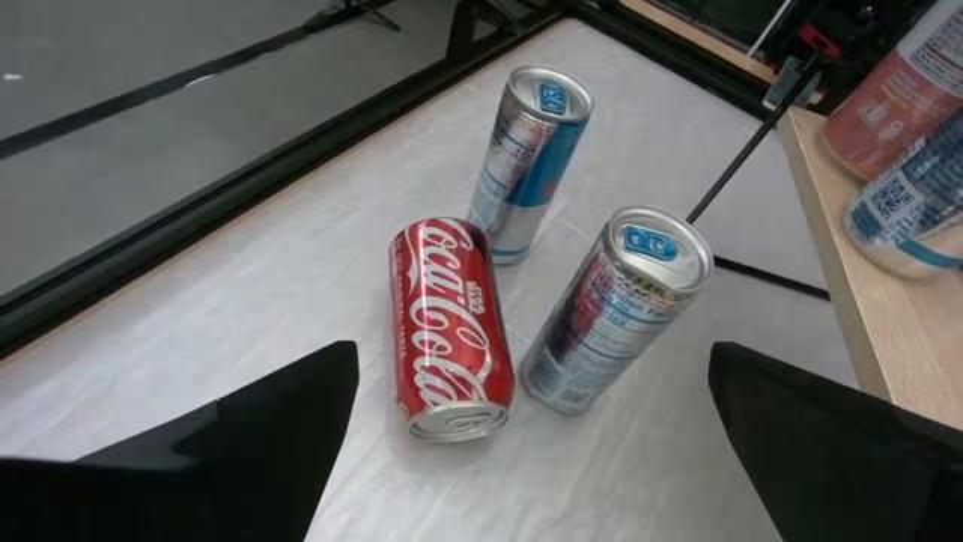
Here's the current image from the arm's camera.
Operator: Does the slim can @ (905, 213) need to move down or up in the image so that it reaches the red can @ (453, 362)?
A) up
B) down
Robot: B)
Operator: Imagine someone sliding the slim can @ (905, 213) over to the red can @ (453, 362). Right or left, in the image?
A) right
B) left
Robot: B)
